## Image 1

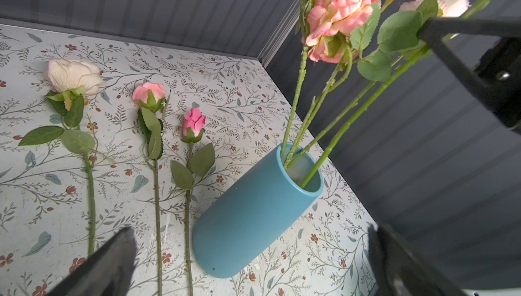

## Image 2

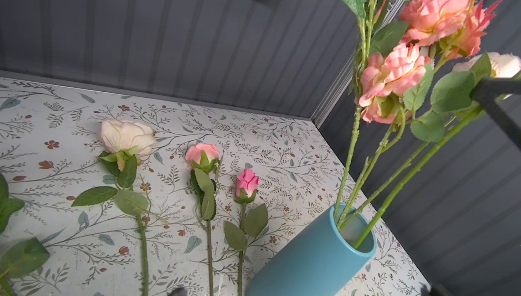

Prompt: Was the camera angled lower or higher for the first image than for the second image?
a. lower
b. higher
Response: a

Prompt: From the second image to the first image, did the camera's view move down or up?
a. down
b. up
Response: a

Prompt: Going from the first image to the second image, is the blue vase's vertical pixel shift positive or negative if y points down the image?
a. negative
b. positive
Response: b

